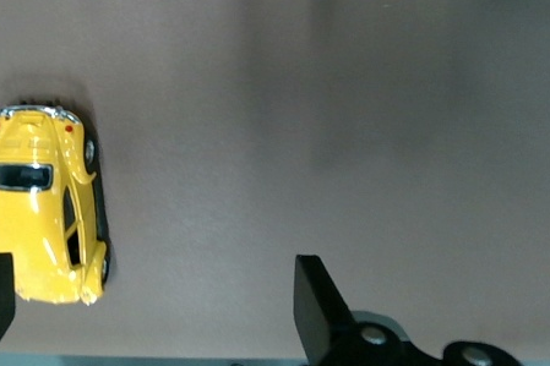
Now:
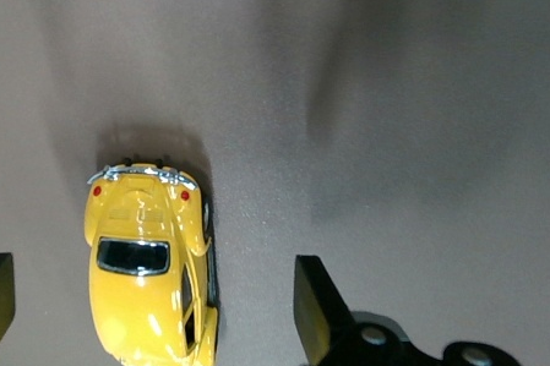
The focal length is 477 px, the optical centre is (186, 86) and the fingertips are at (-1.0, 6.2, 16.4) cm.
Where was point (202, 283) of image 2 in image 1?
[87, 211]
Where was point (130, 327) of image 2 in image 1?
[18, 237]
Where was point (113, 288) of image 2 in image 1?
[4, 203]
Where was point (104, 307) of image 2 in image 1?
out of view
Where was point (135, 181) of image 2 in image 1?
[27, 117]
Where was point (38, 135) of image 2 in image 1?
out of view
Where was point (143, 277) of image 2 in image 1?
[30, 192]
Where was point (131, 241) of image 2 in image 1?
[21, 164]
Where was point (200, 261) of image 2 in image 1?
[84, 189]
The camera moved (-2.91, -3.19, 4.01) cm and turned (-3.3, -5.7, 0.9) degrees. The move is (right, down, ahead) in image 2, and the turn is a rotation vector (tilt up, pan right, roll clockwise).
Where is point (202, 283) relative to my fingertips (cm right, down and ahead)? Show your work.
Match in image 1: (87, 211)
Lens distortion: small
Without the rotation = (87, 211) rotated by (3.3, 5.7, -0.9) degrees = (138, 181)
Disparity in y = 181 - 283 = -102 px
Pixels from centre = 181 - 86 = 95 px
Depth = (focal length * move down - pixels from centre * move ahead) / disparity = (477 * (-3.19) - 95 * 4.01) / (-102) = (-1521.63 - 380.95) / (-102) = -1902.58 / (-102) = 18.7 cm
Right of the camera = (x - centre x) * depth / focal length = (202 - 186) * 18.7 / 477 = 0.6 cm
Down from the camera = (y - centre y) * depth / focal length = (283 - 86) * 18.7 / 477 = 7.7 cm
From the fingertips = (right, down, depth) - fingertips = (0.6, 7.7, 18.7) - (-1.0, 6.2, 16.4) = (1.6, 1.5, 2.3) cm
Would closing now pinch that exact spot? no
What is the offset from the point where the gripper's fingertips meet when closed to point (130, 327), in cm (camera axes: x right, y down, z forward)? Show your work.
Match in image 1: (18, 237)
Lens distortion: small
Without the rotation = (18, 237) rotated by (3.3, 5.7, -0.9) degrees = (74, 206)
Disparity in y = 206 - 327 = -121 px
Pixels from centre = 206 - 86 = 120 px
Depth = (focal length * move down - pixels from centre * move ahead) / disparity = (477 * (-3.19) - 120 * 4.01) / (-121) = (-1521.63 - 481.2) / (-121) = -2002.83 / (-121) = 16.6 cm
Right of the camera = (x - centre x) * depth / focal length = (130 - 186) * 16.6 / 477 = -1.9 cm
Down from the camera = (y - centre y) * depth / focal length = (327 - 86) * 16.6 / 477 = 8.4 cm
From the fingertips = (right, down, depth) - fingertips = (-1.9, 8.4, 16.6) - (-1.0, 6.2, 16.4) = (-0.9, 2.2, 0.2) cm
Would closing now pinch that exact spot? no
